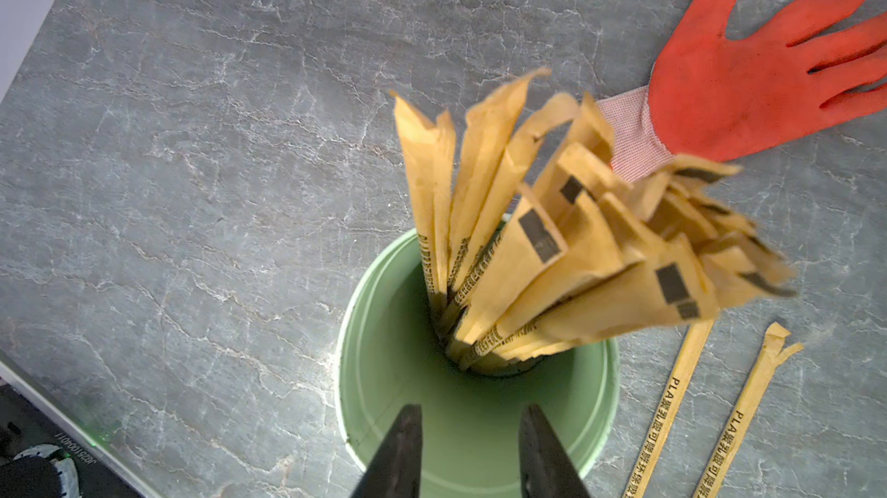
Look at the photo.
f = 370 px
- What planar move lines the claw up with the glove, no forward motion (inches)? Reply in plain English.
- 7.5 in right and 1.7 in up should do it.
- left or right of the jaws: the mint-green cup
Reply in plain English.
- Confirmed: left.
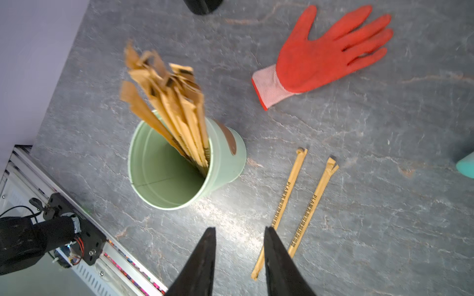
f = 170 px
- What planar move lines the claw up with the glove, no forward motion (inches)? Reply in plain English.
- 4.9 in right and 3.0 in up should do it.
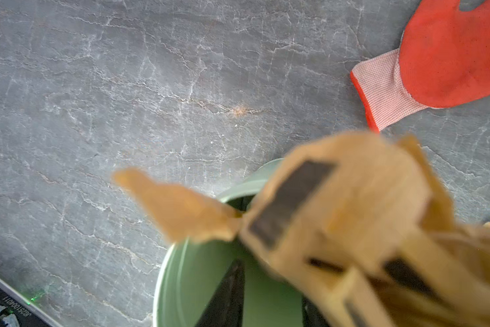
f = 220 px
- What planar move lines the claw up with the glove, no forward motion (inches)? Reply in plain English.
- 7.2 in right and 2.6 in up should do it.
